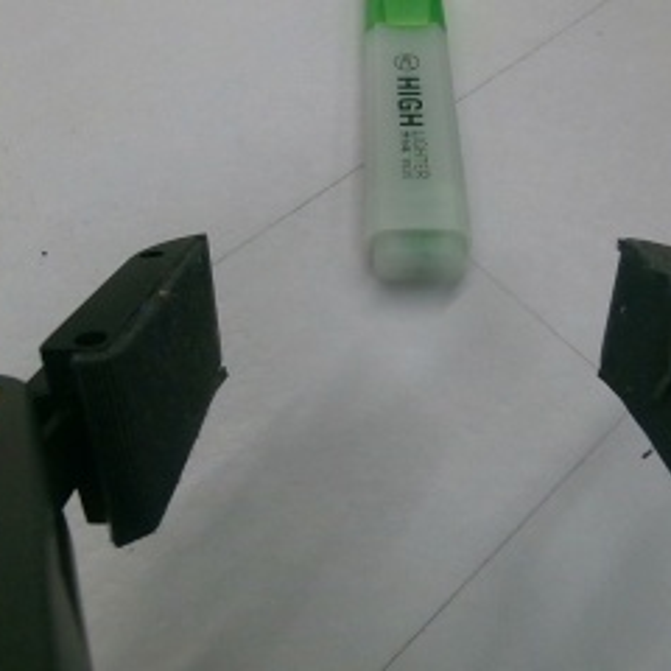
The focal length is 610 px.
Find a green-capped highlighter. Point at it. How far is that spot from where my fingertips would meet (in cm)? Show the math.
Where the fingertips would meet: pixel (398, 309), depth ~ 10.8 cm
Green-capped highlighter: pixel (415, 183), depth ~ 14.8 cm
Ahead = object depth - fingertip depth = 14.8 - 10.8 = 4.0 cm
Right of the fingertips ~ 0.6 cm
Down from the fingertips ~ -3.3 cm
Straight-line distance = sqrt(ahead**2 + right**2 + down**2) = sqrt(4.0**2 + 0.6**2 + (-3.3)**2) = 5.2 cm
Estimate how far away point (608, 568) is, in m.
0.120
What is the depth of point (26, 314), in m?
0.144
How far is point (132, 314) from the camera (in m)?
0.081
